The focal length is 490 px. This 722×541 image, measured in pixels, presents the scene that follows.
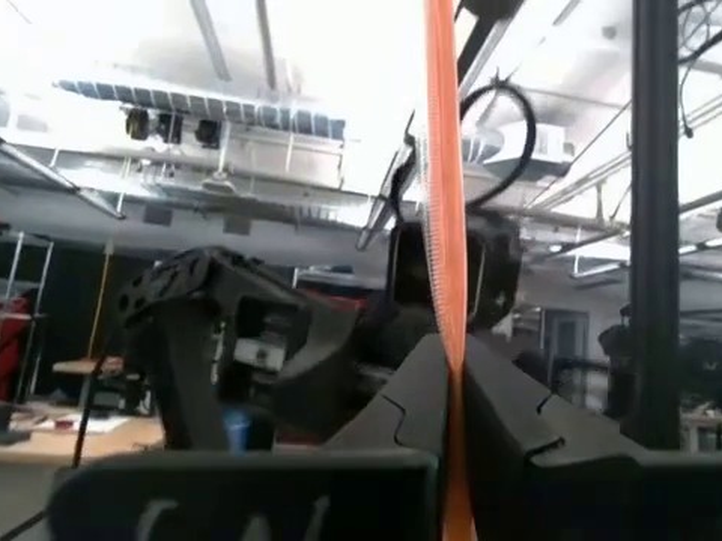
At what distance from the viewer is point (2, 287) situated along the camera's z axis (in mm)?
3833

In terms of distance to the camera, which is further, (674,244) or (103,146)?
(103,146)

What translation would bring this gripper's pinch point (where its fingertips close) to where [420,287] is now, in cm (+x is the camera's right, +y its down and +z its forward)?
(0.9, -1.1, 13.1)

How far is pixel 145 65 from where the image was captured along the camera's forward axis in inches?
140.60

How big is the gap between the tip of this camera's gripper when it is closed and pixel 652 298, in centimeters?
39.4

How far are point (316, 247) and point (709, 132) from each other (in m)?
3.314

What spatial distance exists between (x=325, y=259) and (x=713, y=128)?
328.3 centimetres

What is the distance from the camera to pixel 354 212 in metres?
4.644

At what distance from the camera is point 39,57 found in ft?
11.685

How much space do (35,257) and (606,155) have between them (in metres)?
4.489

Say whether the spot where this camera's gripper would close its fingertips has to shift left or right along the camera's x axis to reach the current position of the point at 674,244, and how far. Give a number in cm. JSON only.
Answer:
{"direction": "right", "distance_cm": 27.3}

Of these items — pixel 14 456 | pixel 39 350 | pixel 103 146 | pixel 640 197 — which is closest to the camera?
pixel 640 197

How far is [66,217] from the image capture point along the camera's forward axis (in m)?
4.506

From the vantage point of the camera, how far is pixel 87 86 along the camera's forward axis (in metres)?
3.596

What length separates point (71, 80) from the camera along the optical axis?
3554 mm

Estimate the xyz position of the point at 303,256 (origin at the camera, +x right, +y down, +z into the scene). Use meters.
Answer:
(-0.536, -0.134, 4.737)

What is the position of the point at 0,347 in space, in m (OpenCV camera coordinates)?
(-2.539, 0.552, 3.676)

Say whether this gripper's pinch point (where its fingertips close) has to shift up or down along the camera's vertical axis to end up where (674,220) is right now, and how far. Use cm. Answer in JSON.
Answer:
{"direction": "up", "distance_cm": 6.8}

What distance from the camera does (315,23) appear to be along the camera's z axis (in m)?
3.019

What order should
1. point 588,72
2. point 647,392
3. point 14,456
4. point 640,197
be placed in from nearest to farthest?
point 647,392
point 640,197
point 14,456
point 588,72

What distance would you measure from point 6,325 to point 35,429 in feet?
8.469

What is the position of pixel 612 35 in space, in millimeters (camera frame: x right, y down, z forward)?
(1470, -1374, 2701)

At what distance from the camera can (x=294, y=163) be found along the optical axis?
4.322 metres

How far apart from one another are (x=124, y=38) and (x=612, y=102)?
331.5cm

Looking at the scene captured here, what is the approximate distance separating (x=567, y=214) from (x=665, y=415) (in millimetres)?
4385

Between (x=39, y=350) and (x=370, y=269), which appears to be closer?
(x=39, y=350)
